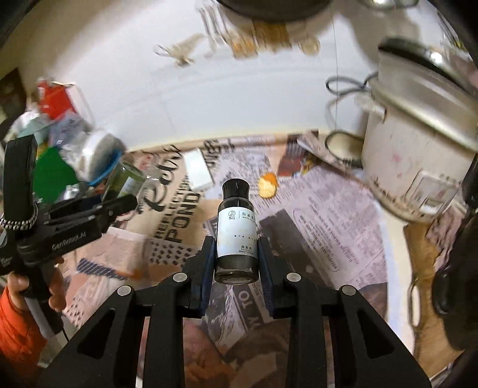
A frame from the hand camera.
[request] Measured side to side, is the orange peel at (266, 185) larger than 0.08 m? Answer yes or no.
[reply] No
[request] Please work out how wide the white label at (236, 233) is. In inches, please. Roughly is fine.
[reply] 1 in
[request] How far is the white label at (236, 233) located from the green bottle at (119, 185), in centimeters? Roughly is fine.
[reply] 15 cm
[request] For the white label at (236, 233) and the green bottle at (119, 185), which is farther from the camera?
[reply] The green bottle
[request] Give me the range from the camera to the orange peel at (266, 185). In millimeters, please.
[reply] 366 mm
